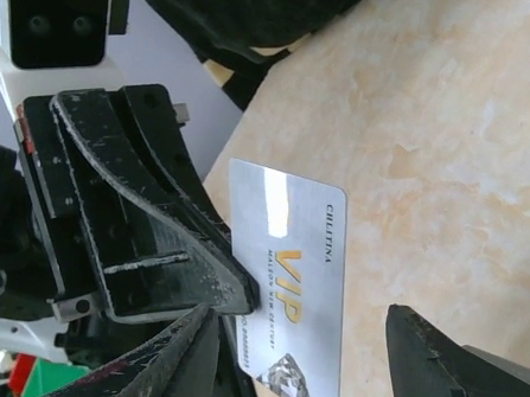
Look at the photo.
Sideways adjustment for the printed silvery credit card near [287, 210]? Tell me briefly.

Estimate: 0.5 cm to the left.

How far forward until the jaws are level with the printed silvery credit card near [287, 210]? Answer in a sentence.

It's 2.8 cm.

